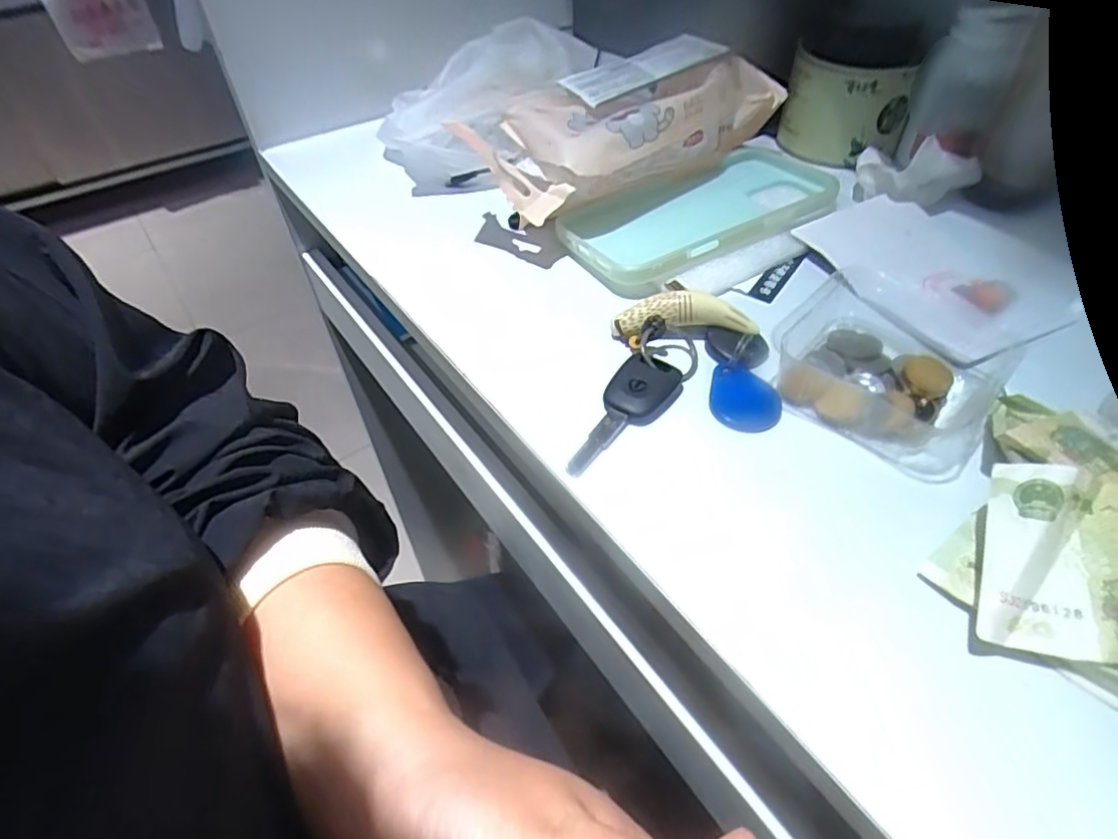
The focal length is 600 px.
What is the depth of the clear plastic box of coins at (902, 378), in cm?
27.0
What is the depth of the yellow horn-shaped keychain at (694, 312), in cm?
29.7
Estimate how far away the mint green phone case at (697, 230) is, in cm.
36.5
